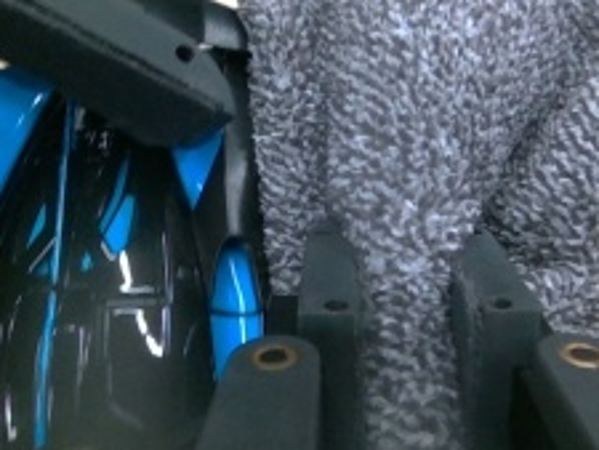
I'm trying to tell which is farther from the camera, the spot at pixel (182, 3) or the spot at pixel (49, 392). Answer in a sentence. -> Of the spot at pixel (182, 3) and the spot at pixel (49, 392), the more distant from the viewpoint is the spot at pixel (182, 3).
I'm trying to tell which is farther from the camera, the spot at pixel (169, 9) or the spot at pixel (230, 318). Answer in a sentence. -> Of the spot at pixel (169, 9) and the spot at pixel (230, 318), the more distant from the viewpoint is the spot at pixel (169, 9).
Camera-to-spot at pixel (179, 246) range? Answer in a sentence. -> Seen from the camera, the spot at pixel (179, 246) lies at a depth of 4.0 inches.
